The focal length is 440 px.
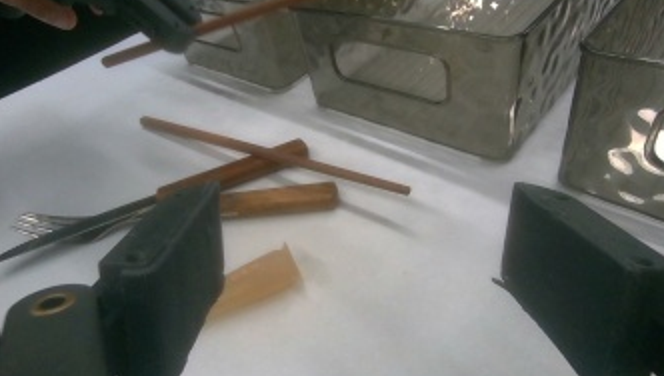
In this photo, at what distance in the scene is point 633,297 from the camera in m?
0.07

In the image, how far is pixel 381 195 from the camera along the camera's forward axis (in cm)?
24.7

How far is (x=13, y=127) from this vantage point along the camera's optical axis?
0.40 metres

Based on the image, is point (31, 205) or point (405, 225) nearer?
point (405, 225)

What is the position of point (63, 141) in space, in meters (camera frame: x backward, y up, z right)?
(-0.364, 0.040, -0.230)

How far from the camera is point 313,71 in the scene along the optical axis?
30.2cm

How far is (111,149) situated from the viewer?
34.1 cm

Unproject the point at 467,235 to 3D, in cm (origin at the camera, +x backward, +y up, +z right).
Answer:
(-21.5, -2.3, 6.6)

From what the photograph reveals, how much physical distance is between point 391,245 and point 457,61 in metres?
0.10

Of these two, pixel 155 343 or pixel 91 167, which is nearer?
pixel 155 343

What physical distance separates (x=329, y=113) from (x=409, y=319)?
0.567ft

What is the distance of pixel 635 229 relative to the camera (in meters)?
0.20

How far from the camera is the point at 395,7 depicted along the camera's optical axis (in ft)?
1.19

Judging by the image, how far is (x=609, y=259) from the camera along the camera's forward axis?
0.225 feet

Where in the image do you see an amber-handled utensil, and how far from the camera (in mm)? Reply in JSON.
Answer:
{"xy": [255, 279], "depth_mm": 208}

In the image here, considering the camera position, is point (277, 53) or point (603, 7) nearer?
point (603, 7)

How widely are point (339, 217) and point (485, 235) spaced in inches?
2.99
